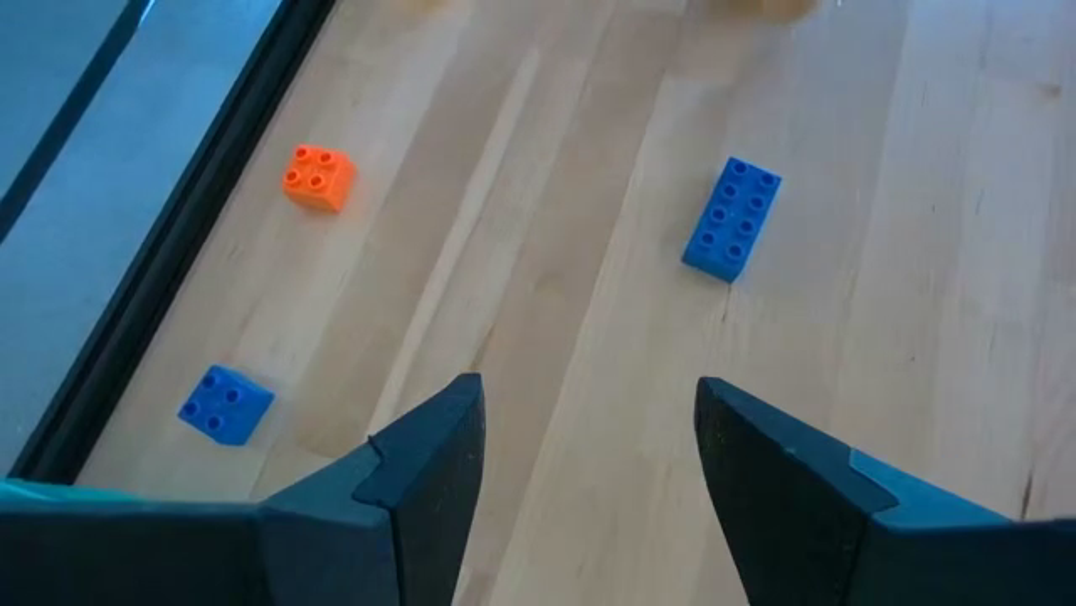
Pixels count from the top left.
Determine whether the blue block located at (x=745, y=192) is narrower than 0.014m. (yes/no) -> no
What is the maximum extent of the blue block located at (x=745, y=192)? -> 0.067m
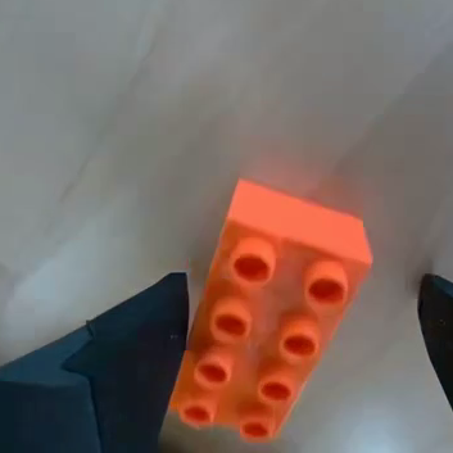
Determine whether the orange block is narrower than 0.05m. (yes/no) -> yes
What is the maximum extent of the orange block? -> 0.061m
